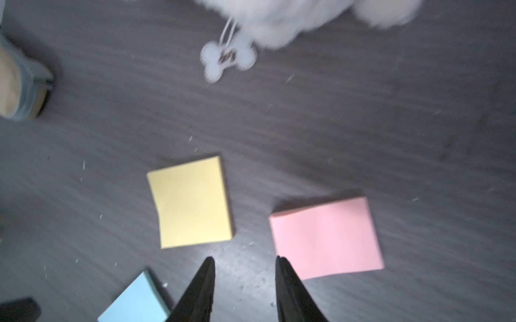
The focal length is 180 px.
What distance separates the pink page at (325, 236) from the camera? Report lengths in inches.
Approximately 5.6 inches.
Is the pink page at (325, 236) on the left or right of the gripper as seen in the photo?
Right.
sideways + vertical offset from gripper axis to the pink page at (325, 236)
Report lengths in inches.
Right by 2.3 inches, then down by 0.9 inches.
